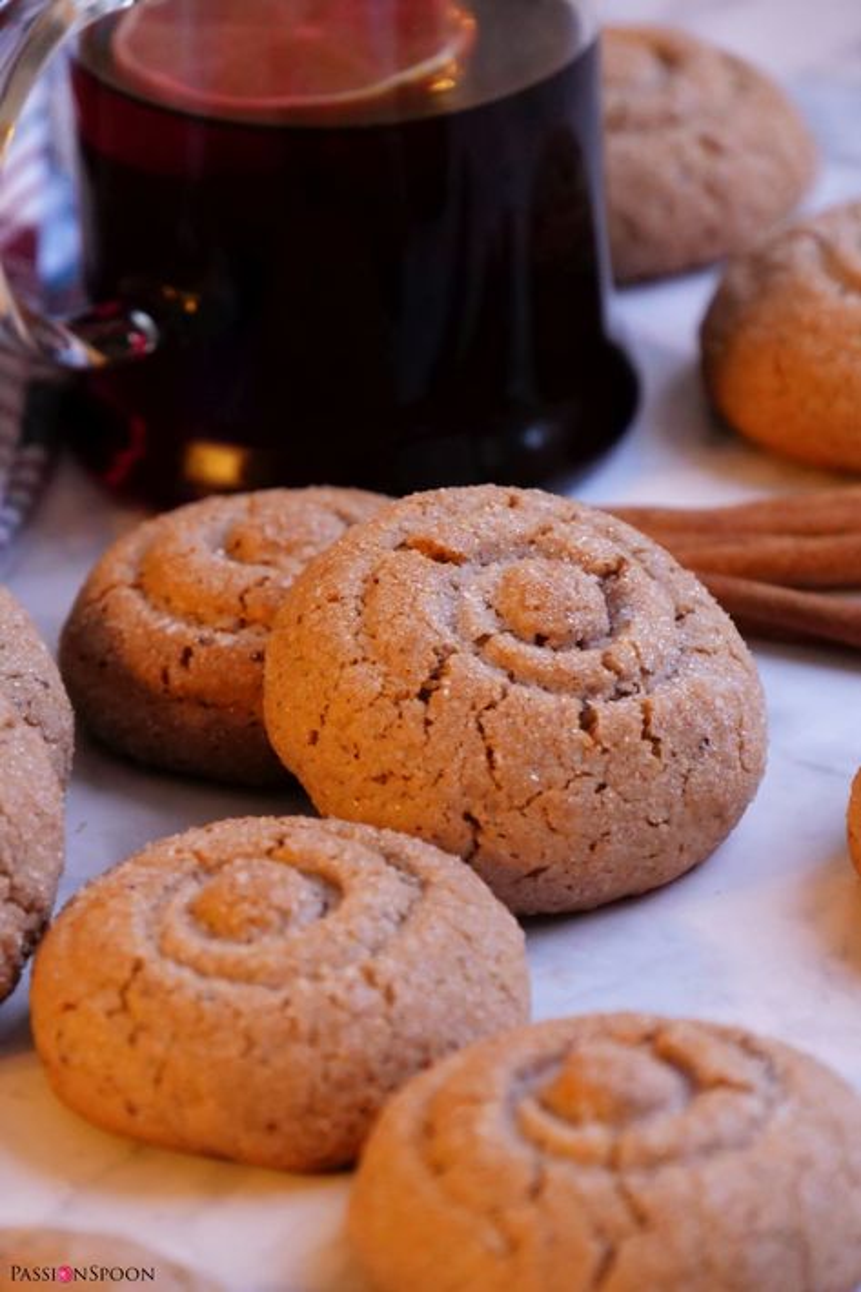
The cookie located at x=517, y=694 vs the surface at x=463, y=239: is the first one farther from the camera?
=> no
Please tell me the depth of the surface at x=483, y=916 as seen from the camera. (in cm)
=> about 34.2cm
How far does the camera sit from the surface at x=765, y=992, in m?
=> about 0.360m
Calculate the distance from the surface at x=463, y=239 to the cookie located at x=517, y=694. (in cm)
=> about 8.5cm
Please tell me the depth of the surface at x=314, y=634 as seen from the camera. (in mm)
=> about 368mm
